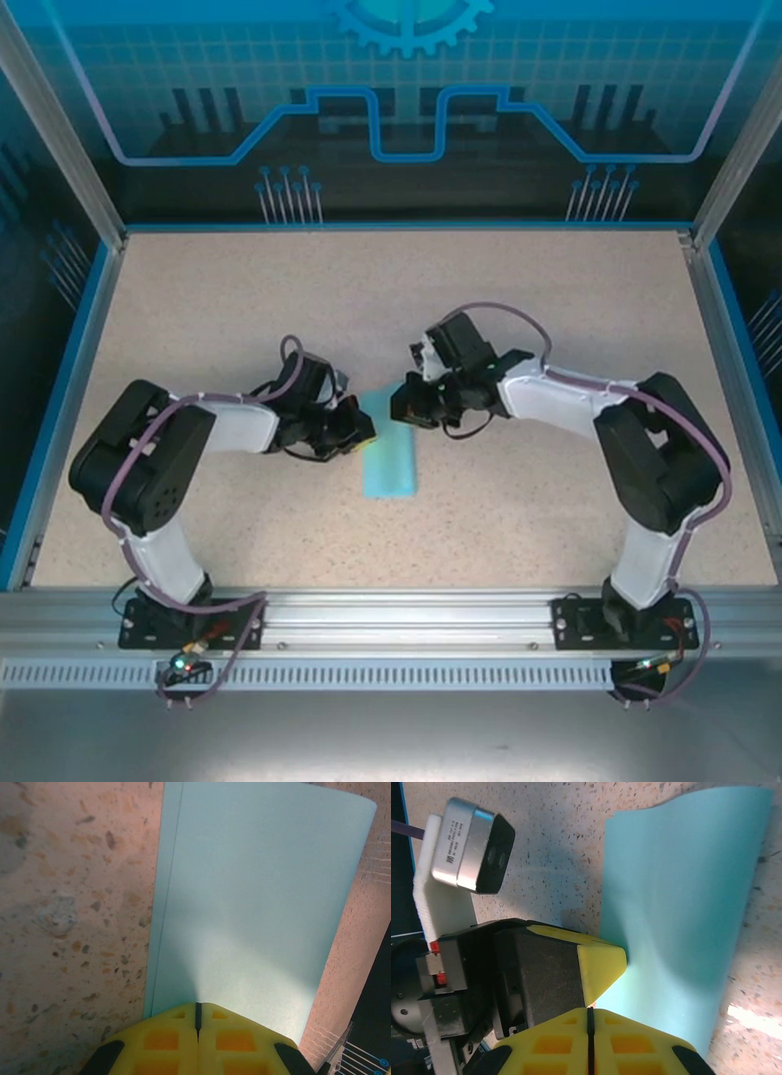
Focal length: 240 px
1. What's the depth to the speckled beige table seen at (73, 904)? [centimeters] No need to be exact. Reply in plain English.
5 cm or so.
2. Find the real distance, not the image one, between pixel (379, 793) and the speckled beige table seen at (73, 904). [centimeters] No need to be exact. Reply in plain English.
23 cm
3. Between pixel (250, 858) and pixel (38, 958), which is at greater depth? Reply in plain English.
Looks like pixel (250, 858).
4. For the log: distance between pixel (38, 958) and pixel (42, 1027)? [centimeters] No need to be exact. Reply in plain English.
Estimated: 2 cm.
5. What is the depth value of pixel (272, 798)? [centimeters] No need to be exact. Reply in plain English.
It's about 8 cm away.
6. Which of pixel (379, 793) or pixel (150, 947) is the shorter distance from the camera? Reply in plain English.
Closer: pixel (150, 947)
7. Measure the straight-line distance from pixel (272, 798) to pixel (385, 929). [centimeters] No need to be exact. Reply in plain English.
My estimate is 55 cm.
